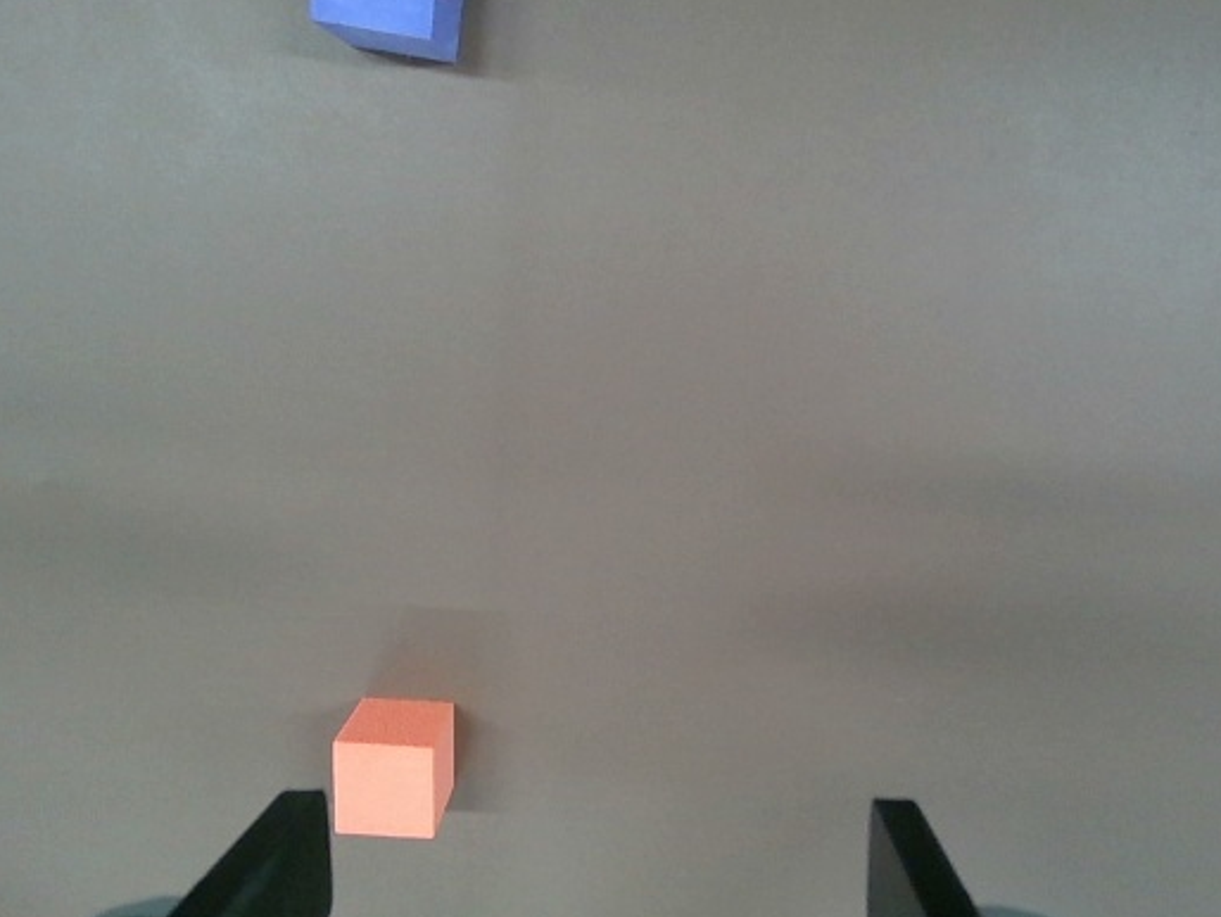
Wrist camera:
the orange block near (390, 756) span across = 7.1 centimetres
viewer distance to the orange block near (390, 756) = 54.5 centimetres
